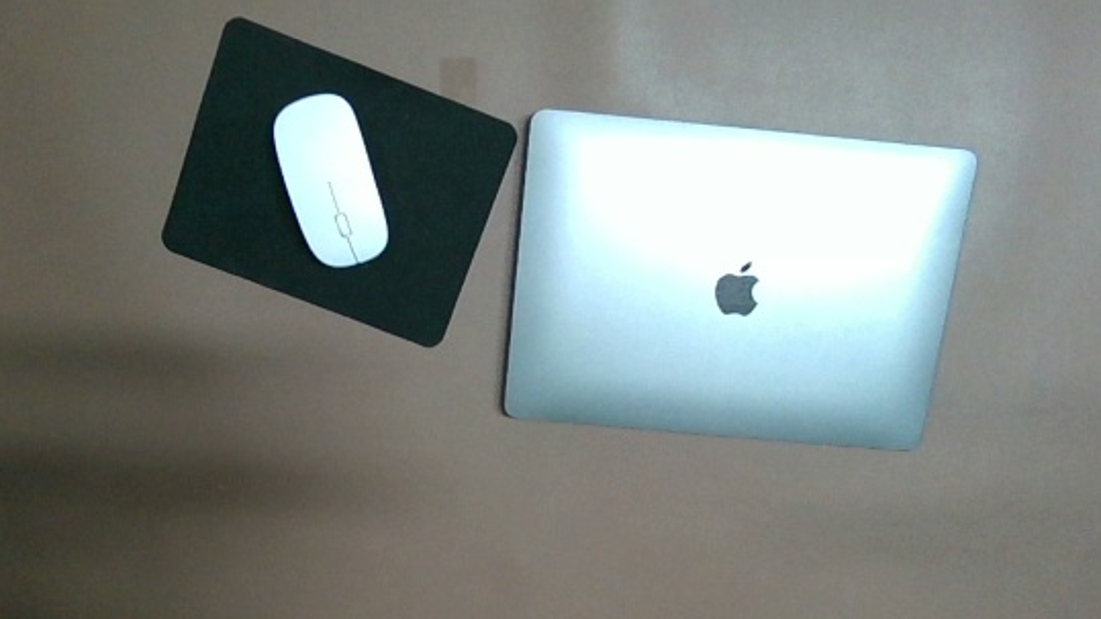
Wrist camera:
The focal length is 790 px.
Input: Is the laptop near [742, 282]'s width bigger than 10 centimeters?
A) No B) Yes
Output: B) Yes
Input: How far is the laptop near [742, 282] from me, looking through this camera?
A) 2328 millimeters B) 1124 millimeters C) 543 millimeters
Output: C) 543 millimeters
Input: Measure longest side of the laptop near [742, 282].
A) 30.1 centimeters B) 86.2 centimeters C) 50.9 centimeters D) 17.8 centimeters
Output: A) 30.1 centimeters
